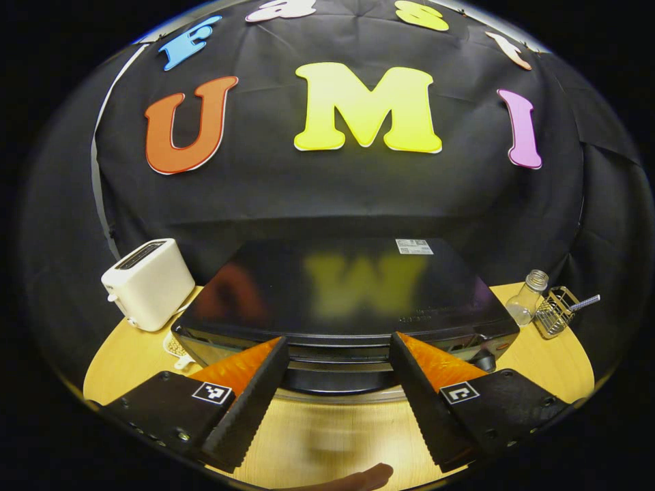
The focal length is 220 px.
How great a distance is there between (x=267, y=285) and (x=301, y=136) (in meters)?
0.361

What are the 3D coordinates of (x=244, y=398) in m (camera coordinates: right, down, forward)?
(-0.038, 0.075, 0.067)

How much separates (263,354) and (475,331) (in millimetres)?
158

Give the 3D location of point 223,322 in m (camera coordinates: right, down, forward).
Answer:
(-0.089, 0.073, 0.159)

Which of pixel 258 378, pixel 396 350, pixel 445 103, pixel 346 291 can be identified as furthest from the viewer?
pixel 445 103

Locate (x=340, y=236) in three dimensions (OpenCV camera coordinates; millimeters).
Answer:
(28, -23, 485)

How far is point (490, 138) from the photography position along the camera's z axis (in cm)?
36.4

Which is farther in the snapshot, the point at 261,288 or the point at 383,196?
the point at 383,196

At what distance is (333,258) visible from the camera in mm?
259

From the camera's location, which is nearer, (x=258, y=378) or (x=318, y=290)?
(x=258, y=378)

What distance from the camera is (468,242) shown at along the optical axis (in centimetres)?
48.7

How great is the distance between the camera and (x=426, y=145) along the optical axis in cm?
40.1

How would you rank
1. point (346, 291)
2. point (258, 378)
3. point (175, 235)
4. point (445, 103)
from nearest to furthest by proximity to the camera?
point (258, 378) < point (346, 291) < point (445, 103) < point (175, 235)

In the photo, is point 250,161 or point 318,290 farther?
point 250,161

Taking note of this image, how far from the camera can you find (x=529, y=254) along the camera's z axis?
464mm

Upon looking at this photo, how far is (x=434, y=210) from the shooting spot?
459mm

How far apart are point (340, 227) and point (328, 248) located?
204 millimetres

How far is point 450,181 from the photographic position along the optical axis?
42.7 cm

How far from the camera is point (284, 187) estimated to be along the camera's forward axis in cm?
44.6

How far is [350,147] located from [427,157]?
173 millimetres

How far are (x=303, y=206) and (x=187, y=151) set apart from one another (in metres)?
0.338

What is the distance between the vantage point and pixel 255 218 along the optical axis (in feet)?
1.548

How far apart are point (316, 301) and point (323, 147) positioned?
366mm
